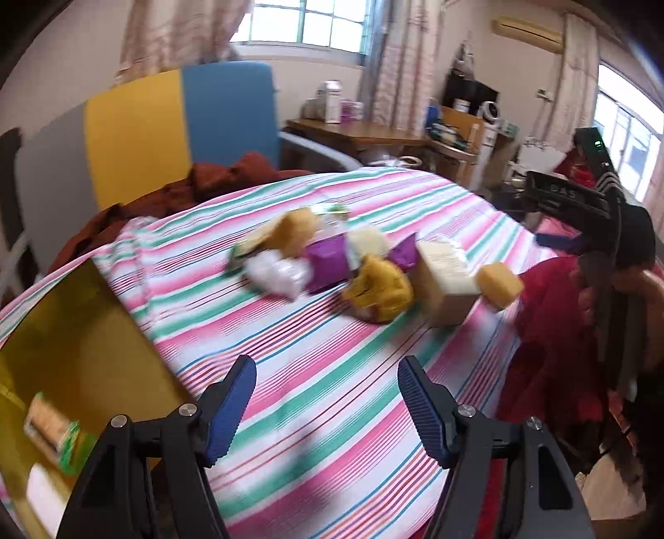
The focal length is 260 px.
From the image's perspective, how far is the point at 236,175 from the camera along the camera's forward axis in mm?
484

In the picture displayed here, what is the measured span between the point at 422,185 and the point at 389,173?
0.304ft

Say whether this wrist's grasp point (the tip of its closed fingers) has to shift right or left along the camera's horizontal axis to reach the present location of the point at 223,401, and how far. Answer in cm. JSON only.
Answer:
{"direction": "left", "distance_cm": 3.6}

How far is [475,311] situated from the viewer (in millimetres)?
289

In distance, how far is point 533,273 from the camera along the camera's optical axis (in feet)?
1.091

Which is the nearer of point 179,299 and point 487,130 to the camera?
point 179,299

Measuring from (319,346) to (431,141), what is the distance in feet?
5.649

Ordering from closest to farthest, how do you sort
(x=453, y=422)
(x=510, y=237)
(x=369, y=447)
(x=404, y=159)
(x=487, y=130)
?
(x=453, y=422) → (x=369, y=447) → (x=510, y=237) → (x=404, y=159) → (x=487, y=130)

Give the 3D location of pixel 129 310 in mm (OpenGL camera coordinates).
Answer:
(-232, -24, -235)

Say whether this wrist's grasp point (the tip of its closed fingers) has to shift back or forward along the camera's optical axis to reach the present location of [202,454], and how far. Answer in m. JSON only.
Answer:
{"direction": "back", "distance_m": 0.073}

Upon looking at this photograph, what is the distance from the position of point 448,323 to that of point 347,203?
300mm

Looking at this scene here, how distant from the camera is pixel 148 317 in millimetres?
232

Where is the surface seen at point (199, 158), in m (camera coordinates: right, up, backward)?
(-0.458, 0.478, -0.750)

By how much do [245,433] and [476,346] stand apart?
0.252m

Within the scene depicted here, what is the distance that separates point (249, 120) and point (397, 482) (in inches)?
42.52

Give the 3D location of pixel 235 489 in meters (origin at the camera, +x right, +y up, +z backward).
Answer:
(-0.066, -0.146, -0.135)

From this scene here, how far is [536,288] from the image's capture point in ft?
0.988

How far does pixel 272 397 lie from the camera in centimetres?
19.7

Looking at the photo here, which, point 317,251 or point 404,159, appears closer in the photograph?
point 317,251

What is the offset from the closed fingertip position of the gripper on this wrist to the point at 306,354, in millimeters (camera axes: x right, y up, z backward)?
(-18, -25, -103)

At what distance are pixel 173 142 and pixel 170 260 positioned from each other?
671 millimetres

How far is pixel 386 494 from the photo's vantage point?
142mm

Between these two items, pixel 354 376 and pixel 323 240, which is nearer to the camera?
pixel 354 376

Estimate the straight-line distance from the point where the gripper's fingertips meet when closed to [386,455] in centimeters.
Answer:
11.4

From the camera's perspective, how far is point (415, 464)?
160 millimetres

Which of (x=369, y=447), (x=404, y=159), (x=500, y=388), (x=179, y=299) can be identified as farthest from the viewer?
(x=404, y=159)

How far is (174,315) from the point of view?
0.241 m
